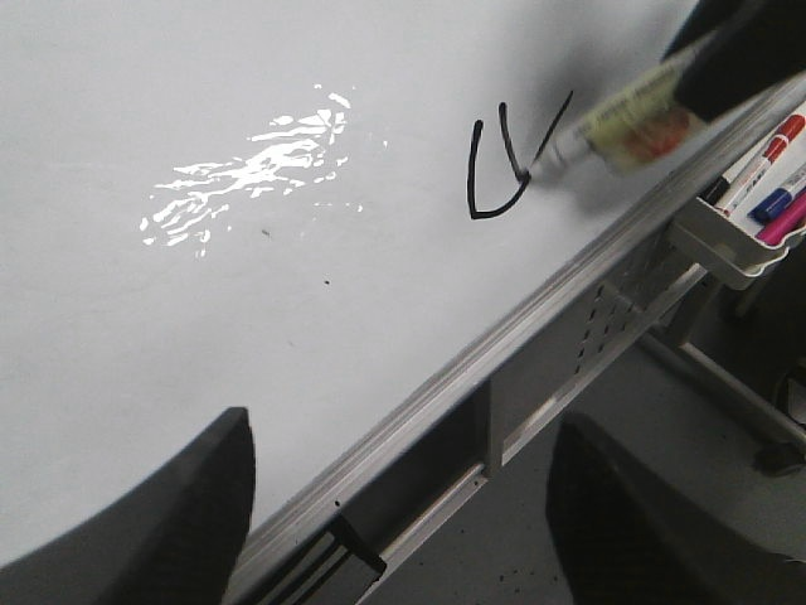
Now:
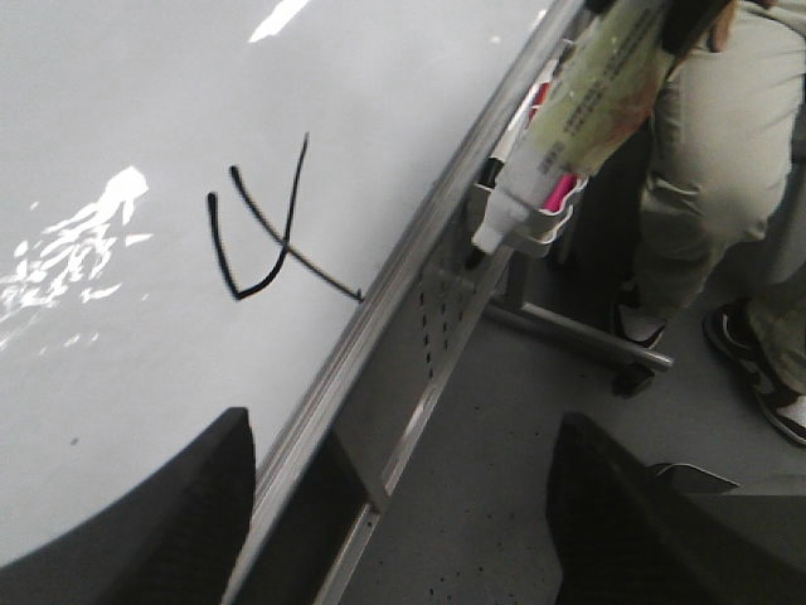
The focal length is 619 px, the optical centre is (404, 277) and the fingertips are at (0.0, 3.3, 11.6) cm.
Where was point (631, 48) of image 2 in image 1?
out of view
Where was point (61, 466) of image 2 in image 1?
[312, 296]
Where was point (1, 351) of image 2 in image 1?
[298, 190]
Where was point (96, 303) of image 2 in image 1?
[371, 182]
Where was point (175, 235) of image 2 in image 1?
[443, 147]
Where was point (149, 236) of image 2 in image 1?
[423, 142]
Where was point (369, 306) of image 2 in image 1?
[578, 265]
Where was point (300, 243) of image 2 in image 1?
[537, 188]
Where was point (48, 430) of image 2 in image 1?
[311, 266]
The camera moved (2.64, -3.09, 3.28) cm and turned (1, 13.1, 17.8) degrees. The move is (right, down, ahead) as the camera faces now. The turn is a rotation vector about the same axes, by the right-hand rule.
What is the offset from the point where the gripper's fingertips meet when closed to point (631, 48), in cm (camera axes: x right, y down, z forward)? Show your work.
In image 1: out of view, so can't triangulate
Depth ≈ 15.9 cm
Right of the camera = (x - centre x) · depth / focal length = (631 - 404) · 15.9 / 619 = 5.8 cm
Down from the camera = (y - centre y) · depth / focal length = (48 - 277) · 15.9 / 619 = -5.9 cm
From the fingertips = (right, down, depth) - fingertips = (5.8, -5.9, 15.9) - (0.0, 3.3, 11.6) = (5.8, -9.2, 4.3) cm
Between the fingers? no
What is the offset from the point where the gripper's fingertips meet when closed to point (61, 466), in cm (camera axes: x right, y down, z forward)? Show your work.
In image 1: (312, 296)
Lens distortion: small
Without the rotation = (312, 296) rotated by (-1, -13.1, -17.8) degrees = (175, 360)
Disparity in x = 175 - 61 = 114 px
Pixels from centre = 175 - 404 = -229 px
Depth = (focal length · move right - pixels from centre · move ahead) / disparity = (619 · 2.64 - (-229) · 3.28) / 114 = (1634.16 - (-751.12)) / 114 = 2385.28 / 114 = 20.9 cm
Right of the camera ≈ -11.4 cm
Down from the camera ≈ 6.3 cm
From the fingertips = (right, down, depth) - fingertips = (-11.4, 6.3, 20.9) - (0.0, 3.3, 11.6) = (-11.4, 3.0, 9.3) cm
Between the fingers? no
